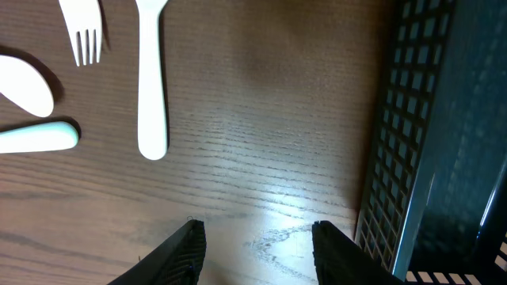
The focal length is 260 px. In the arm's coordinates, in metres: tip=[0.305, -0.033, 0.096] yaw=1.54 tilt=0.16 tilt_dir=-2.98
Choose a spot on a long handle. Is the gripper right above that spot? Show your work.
Long handle: pixel (152, 123)
Going straight down, the gripper lands at: (258, 145)
Offset right in the picture ≈ -0.080 m
Offset up in the picture ≈ 0.018 m
Picture right, in the arm's axes = (cos(yaw), sin(yaw)) = (cos(1.54), sin(1.54)) = (0.031, 1.000)
Picture up, in the arm's axes = (-sin(yaw), cos(yaw)) = (-1.000, 0.031)
Move = offset right · picture right + offset up · picture up = -0.080 · (0.031, 1.000) + 0.018 · (-1.000, 0.031) = (-0.020, -0.079) m
Goal = tip + move = (0.305, -0.033) + (-0.020, -0.079) = (0.285, -0.112) m
Length of the move = √((-0.020)² + (-0.079)²) = 0.081 m
Lined up (within 0.02 m)? 0.081 ≥ 0.02, so no
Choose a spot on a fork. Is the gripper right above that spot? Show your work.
Fork: pixel (87, 26)
Going straight down, the gripper lands at: (258, 145)
Offset right in the picture ≈ -0.118 m
Offset up in the picture ≈ 0.084 m
Picture right, in the arm's axes = (cos(yaw), sin(yaw)) = (cos(1.54), sin(1.54)) = (0.031, 1.000)
Picture up, in the arm's axes = (-sin(yaw), cos(yaw)) = (-1.000, 0.031)
Move = offset right · picture right + offset up · picture up = -0.118 · (0.031, 1.000) + 0.084 · (-1.000, 0.031) = (-0.088, -0.115) m
Goal = tip + move = (0.305, -0.033) + (-0.088, -0.115) = (0.217, -0.148) m
Length of the move = √((-0.088)² + (-0.115)²) = 0.145 m
Lined up (within 0.02 m)? 0.145 ≥ 0.02, so no
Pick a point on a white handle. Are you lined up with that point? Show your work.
White handle: pixel (48, 137)
Going straight down, the gripper lands at: (258, 145)
Offset right in the picture ≈ -0.162 m
Offset up in the picture ≈ 0.006 m
Picture right, in the arm's axes = (cos(yaw), sin(yaw)) = (cos(1.54), sin(1.54)) = (0.031, 1.000)
Picture up, in the arm's axes = (-sin(yaw), cos(yaw)) = (-1.000, 0.031)
Move = offset right · picture right + offset up · picture up = -0.162 · (0.031, 1.000) + 0.006 · (-1.000, 0.031) = (-0.011, -0.162) m
Goal = tip + move = (0.305, -0.033) + (-0.011, -0.162) = (0.294, -0.195) m
Length of the move = √((-0.011)² + (-0.162)²) = 0.162 m
Lined up (within 0.02 m)? 0.162 ≥ 0.02, so no
